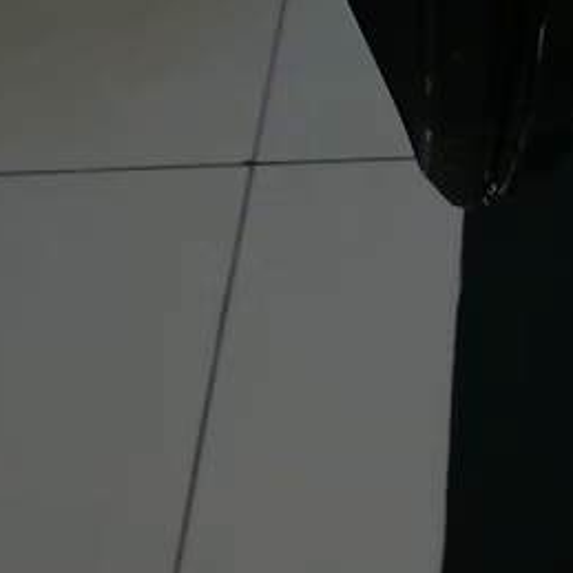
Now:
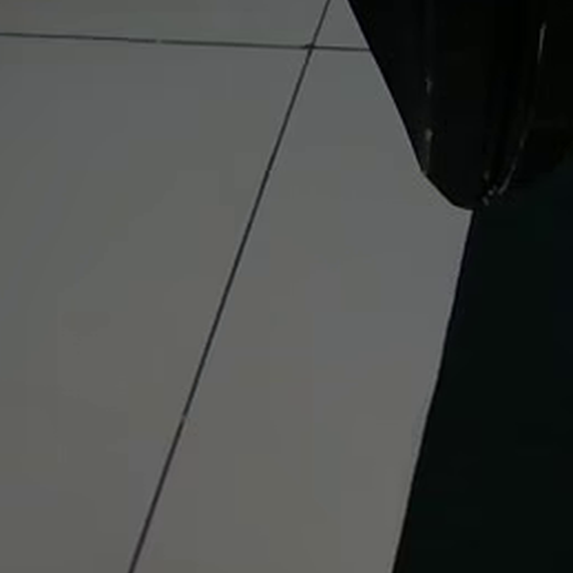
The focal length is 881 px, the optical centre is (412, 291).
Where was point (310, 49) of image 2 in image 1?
[252, 165]
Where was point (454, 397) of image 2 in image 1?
[467, 562]
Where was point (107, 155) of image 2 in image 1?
[41, 311]
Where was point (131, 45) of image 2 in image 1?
[53, 180]
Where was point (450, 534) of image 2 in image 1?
out of view
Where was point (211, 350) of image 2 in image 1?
[188, 532]
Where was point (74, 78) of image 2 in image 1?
out of view
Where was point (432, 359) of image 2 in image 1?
[436, 519]
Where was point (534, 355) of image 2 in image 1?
[547, 503]
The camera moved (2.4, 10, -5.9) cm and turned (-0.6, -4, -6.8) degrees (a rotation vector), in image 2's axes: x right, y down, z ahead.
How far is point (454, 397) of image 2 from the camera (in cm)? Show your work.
Same point in image 1: (467, 562)
Lens distortion: small
Corrected for the turn = (467, 562) rotated by (0.6, 4, 6.8) degrees = (497, 562)
Disparity in y = 562 - 397 = 165 px
Pixels from centre = 562 - 291 = 271 px
Depth = (focal length × move down - pixels from centre × move ahead) / disparity = (881 × 10 - 271 × (-5.9)) / 165 = (8810 - (-1598.9)) / 165 = 10408.9 / 165 = 63.1 cm
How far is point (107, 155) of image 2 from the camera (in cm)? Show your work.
Same point in image 1: (41, 311)
Lens distortion: small
Corrected for the turn = (41, 311) rotated by (0.6, 4, 6.8) degrees = (112, 262)
Disparity in y = 262 - 155 = 107 px
Pixels from centre = 262 - 291 = -29 px
Depth = (focal length × move down - pixels from centre × move ahead) / disparity = (881 × 10 - (-29) × (-5.9)) / 107 = (8810 - 171.1) / 107 = 8638.9 / 107 = 80.7 cm
